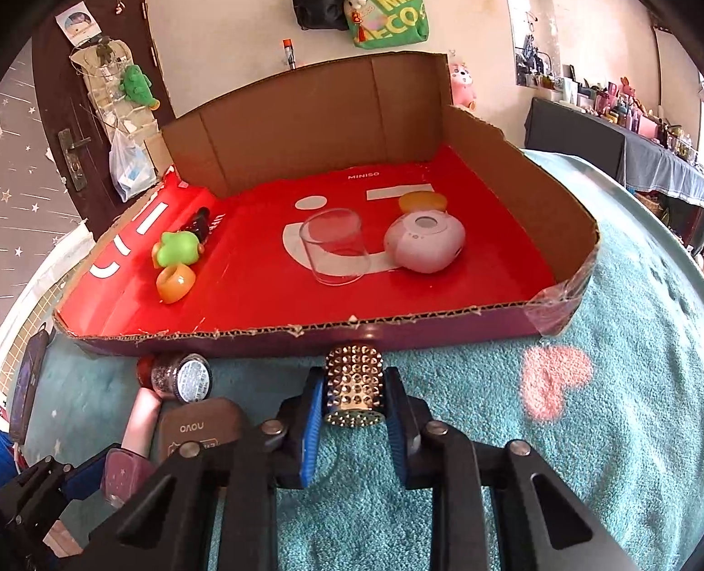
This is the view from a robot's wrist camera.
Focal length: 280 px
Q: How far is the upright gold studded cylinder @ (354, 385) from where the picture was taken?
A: approximately 4.0 inches
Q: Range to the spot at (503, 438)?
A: approximately 3.6 inches
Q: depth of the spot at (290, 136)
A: approximately 11.4 inches
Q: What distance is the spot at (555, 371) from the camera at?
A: approximately 4.2 inches
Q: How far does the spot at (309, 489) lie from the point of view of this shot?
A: approximately 3.6 inches
